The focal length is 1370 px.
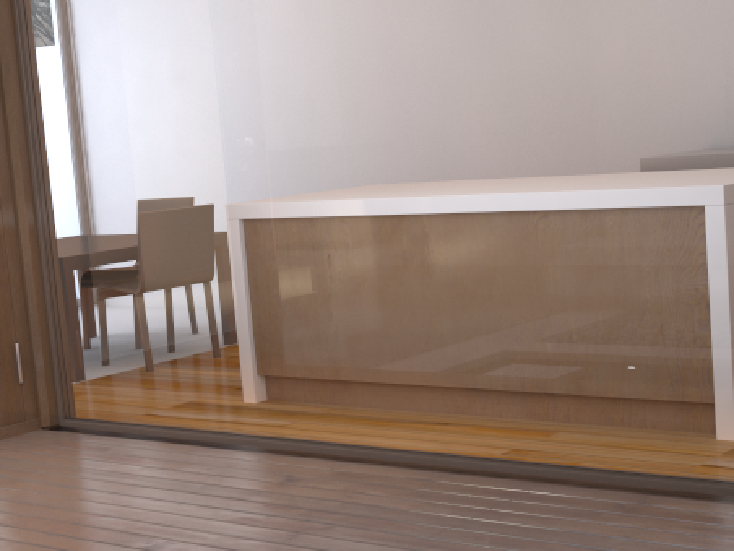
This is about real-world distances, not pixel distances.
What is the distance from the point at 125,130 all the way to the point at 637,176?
6.78 ft

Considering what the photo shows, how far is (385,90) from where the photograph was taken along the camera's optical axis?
160 inches

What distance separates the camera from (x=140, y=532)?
149 inches

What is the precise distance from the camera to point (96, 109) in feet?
16.3

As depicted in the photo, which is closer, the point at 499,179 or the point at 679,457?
the point at 679,457

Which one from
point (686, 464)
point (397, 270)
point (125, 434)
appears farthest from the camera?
point (125, 434)

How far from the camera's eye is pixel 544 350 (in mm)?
3779

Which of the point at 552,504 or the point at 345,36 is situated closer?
the point at 552,504

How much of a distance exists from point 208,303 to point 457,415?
1.09 m

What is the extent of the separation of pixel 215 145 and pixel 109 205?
600mm

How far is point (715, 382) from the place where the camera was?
341cm

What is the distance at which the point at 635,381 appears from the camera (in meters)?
3.58

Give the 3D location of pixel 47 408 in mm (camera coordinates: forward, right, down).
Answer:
(5339, -1133, 492)

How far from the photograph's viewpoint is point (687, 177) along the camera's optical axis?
3391mm

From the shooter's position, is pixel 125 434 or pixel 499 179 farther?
pixel 125 434

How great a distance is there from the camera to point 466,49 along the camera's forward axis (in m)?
3.83

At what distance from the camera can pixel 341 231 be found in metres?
4.26

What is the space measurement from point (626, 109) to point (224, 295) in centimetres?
169

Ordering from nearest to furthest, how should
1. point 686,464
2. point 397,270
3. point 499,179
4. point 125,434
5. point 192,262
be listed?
point 686,464, point 499,179, point 397,270, point 192,262, point 125,434

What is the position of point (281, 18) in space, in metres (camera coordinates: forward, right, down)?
(4.31, -0.26, -0.79)

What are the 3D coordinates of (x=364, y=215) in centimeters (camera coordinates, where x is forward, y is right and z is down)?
(418, 0, -18)

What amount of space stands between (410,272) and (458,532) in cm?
94

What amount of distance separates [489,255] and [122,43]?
1.68 meters
